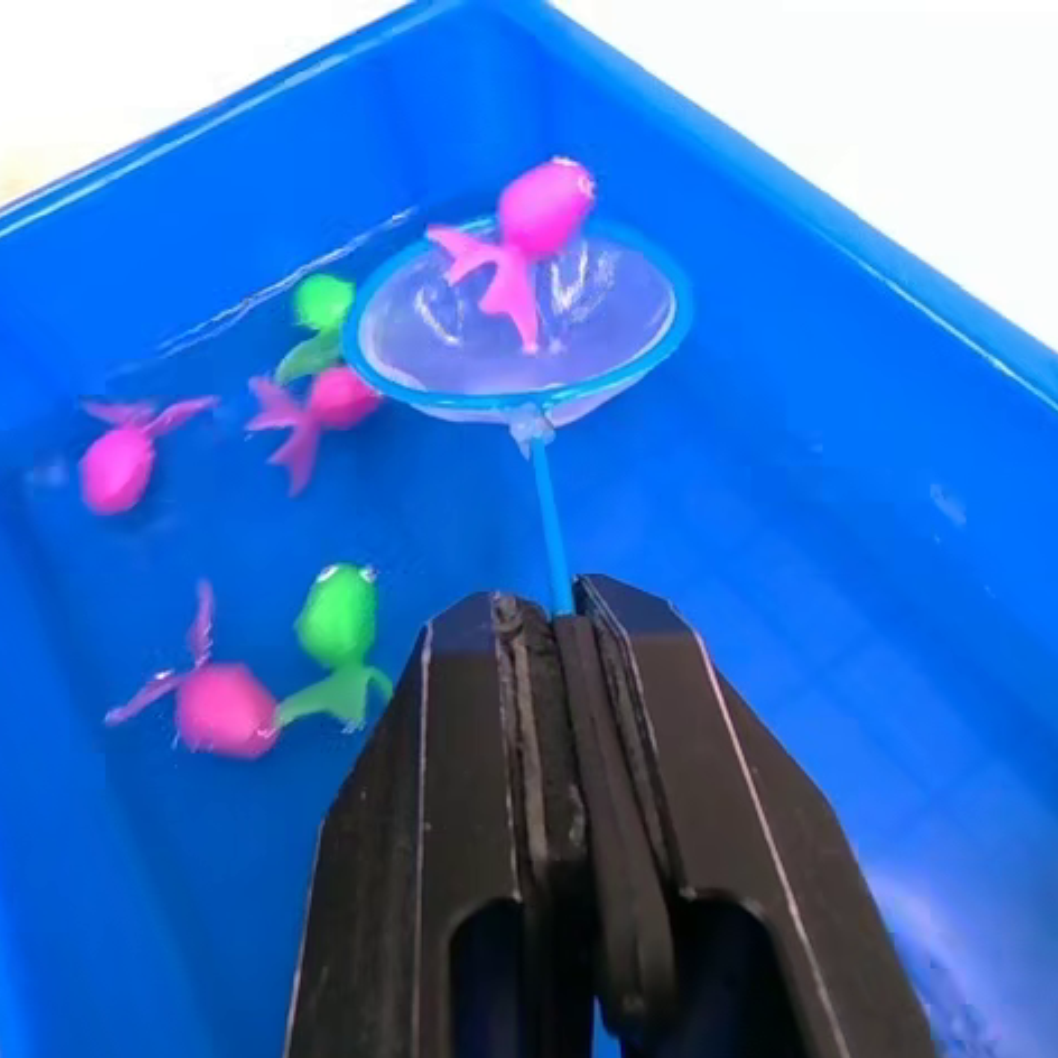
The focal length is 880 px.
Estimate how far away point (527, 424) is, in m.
0.173
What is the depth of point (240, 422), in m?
0.247
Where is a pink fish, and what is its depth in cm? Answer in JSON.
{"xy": [548, 202], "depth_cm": 18.4}
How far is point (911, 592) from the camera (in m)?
0.182
